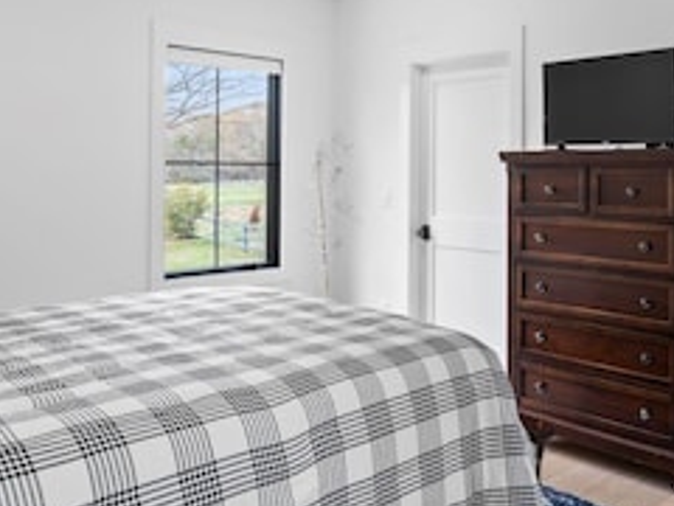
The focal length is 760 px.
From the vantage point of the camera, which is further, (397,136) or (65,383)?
(397,136)

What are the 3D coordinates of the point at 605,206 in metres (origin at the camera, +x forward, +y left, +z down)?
(3.11, -1.15, -0.20)

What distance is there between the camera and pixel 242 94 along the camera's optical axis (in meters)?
4.91

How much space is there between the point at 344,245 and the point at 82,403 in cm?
360

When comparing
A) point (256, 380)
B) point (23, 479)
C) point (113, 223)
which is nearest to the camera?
point (23, 479)

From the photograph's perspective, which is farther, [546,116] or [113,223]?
[113,223]

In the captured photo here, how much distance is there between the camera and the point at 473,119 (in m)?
4.45

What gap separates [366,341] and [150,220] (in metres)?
2.46

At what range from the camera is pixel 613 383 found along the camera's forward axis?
317 cm

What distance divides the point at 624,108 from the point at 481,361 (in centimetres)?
157

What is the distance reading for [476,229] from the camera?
4.49 m

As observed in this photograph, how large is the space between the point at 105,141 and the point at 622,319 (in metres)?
2.80

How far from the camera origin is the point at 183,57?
4523 mm

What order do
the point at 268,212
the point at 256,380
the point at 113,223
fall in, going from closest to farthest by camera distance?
the point at 256,380
the point at 113,223
the point at 268,212

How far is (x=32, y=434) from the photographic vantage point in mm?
1572

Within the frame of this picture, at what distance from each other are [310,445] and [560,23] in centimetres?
280

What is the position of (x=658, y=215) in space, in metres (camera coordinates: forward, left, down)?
(2.91, -1.30, -0.16)

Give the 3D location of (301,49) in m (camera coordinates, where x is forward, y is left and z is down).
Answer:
(4.99, 0.21, -1.37)

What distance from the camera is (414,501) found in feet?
6.70

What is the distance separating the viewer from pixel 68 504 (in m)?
1.48

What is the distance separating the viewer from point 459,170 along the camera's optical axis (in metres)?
4.57

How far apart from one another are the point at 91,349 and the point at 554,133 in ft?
7.48
